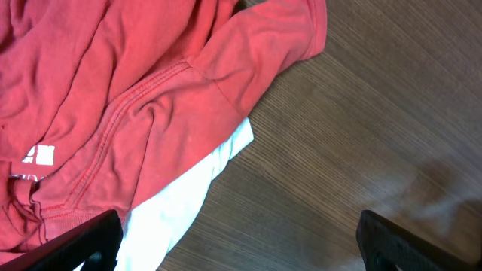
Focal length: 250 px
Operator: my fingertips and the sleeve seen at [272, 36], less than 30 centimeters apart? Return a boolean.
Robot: true
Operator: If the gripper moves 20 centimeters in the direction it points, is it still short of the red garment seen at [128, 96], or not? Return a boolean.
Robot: false
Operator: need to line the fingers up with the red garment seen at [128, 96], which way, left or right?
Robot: left
